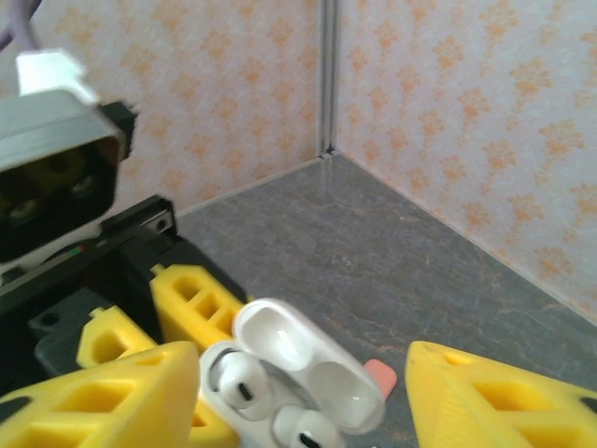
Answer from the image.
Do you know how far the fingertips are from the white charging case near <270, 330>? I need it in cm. 3.8
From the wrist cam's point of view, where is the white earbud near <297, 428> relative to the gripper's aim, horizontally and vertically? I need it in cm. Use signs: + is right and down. -0.2, 3.7
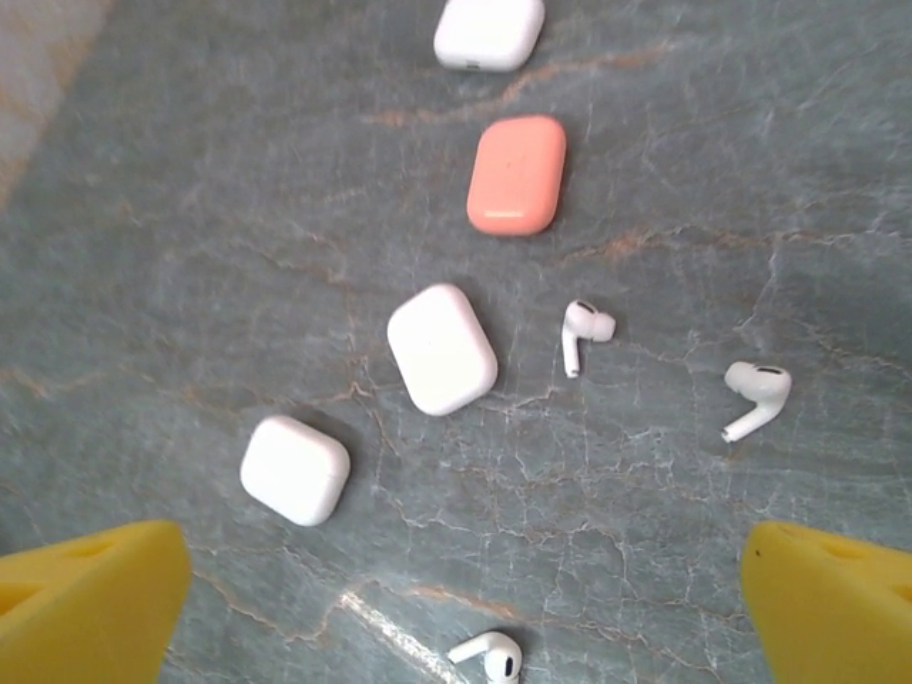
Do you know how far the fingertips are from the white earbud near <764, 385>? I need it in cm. 15.6
